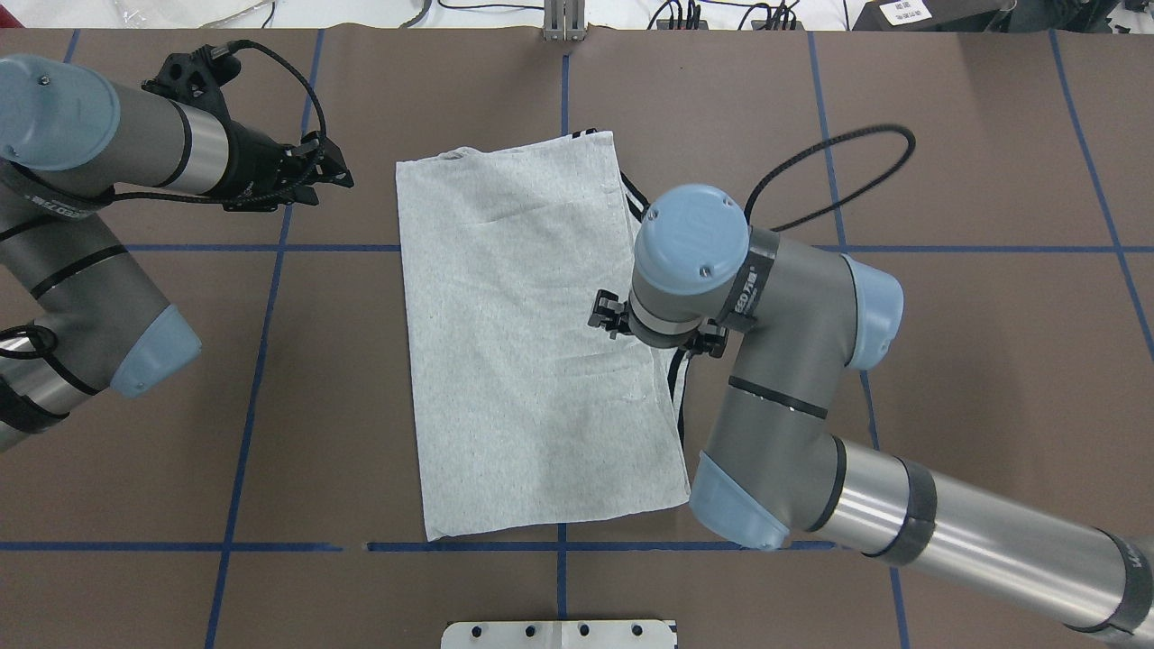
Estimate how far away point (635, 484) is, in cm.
76.0
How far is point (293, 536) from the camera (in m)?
0.760
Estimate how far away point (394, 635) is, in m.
0.721
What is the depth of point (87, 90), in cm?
43.9
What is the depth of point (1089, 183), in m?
0.946
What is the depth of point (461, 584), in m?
0.738
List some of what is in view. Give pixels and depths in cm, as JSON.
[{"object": "aluminium frame post", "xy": [563, 20], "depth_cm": 99.3}]
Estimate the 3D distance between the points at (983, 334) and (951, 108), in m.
0.379
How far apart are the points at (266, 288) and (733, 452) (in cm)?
69.6
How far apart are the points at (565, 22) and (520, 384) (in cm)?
58.5
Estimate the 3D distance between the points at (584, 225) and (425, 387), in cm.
31.6
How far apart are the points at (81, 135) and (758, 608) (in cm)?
78.2
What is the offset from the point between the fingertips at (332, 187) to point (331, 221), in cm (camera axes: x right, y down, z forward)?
-6.6, 1.2, 16.4
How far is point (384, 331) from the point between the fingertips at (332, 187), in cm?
20.5
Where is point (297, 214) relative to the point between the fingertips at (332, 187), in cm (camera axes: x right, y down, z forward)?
-11.6, 0.3, 16.9
